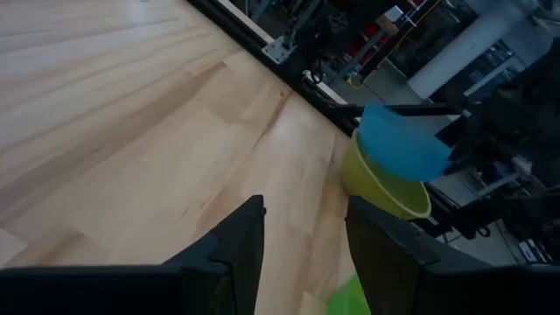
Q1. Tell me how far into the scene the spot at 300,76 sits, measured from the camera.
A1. Approximately 65.1 centimetres.

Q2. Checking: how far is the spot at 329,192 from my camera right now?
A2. Approximately 47.9 centimetres.

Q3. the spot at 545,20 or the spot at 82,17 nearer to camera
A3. The spot at 82,17.

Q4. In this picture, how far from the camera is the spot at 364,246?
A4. Approximately 8.5 centimetres.

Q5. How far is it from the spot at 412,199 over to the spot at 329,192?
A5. Approximately 16.0 centimetres.

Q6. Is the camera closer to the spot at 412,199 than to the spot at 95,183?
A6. No.

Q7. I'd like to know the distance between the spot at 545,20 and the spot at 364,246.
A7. Approximately 606.9 centimetres.

